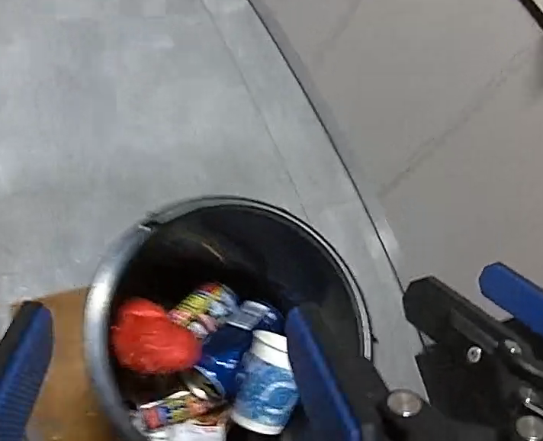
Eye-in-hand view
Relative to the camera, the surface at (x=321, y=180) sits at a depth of 1.34 metres.
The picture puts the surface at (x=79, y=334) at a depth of 0.51 metres.
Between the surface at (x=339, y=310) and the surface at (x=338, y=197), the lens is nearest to the surface at (x=339, y=310).
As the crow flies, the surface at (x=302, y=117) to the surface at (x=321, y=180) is 0.22 metres.
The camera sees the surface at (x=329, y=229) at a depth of 1.28 metres.
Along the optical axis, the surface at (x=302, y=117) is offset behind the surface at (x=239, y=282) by 0.93 metres.
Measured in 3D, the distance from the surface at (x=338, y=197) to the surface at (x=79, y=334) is 0.96 metres.
